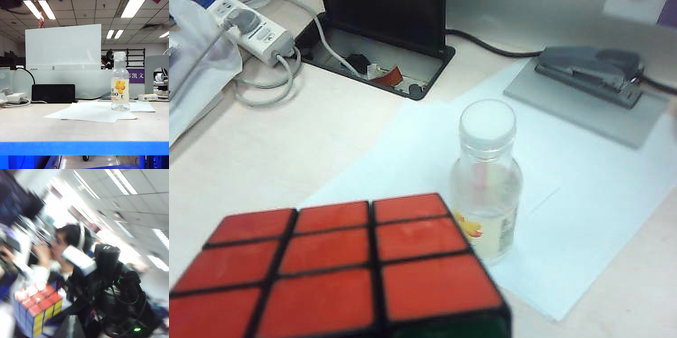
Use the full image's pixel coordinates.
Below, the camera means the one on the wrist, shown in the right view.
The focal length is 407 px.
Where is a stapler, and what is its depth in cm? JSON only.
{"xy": [592, 64], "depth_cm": 50.6}
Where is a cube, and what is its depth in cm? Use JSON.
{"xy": [334, 278], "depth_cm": 7.8}
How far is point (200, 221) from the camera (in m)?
0.540
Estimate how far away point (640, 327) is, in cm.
39.2
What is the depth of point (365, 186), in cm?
52.4
